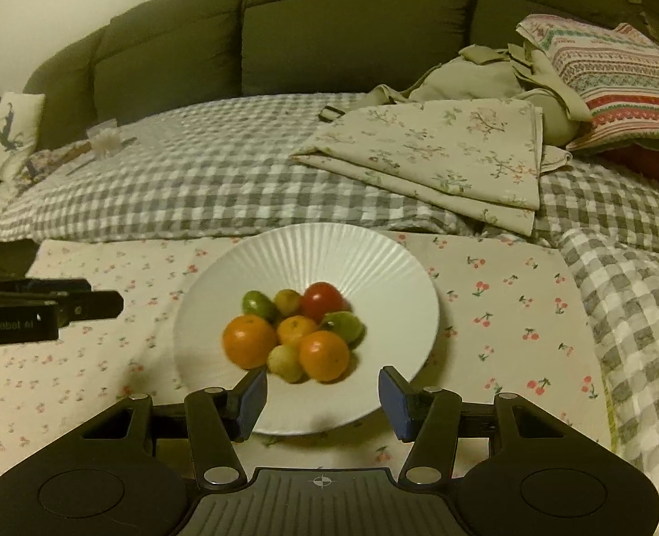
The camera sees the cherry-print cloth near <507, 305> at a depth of 27 centimeters.
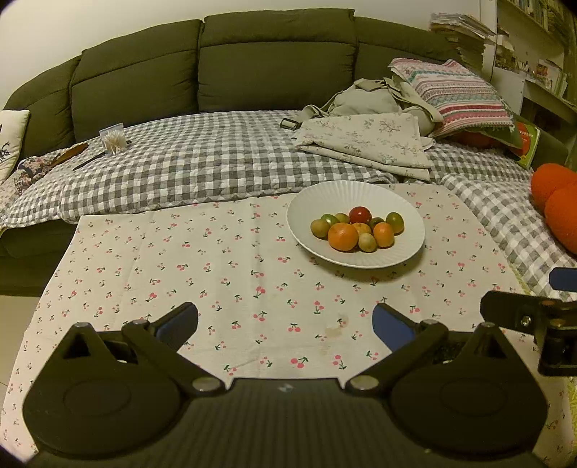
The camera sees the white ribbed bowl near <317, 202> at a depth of 44 centimeters.
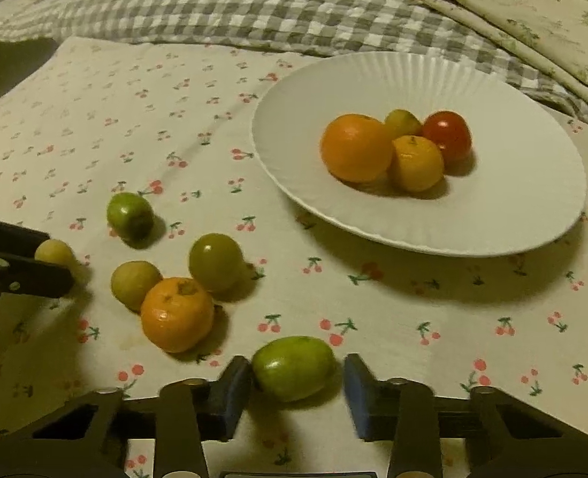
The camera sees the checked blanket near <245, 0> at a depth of 39 centimeters.
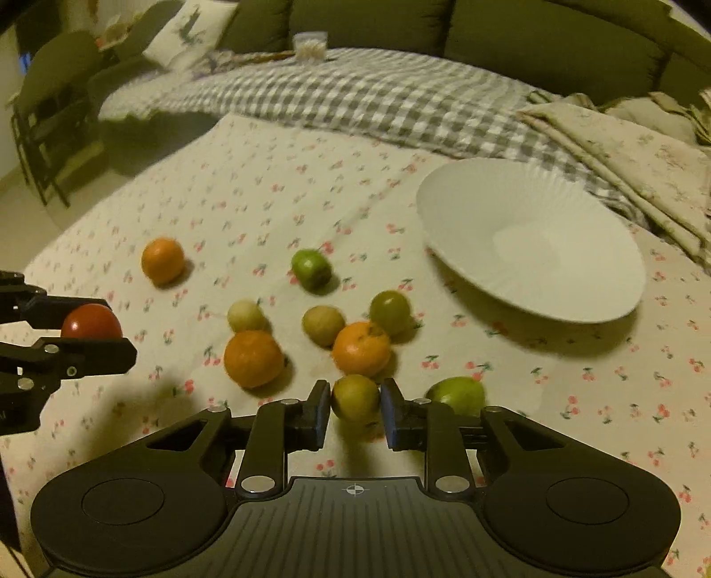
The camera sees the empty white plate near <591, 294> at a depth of 21 centimeters.
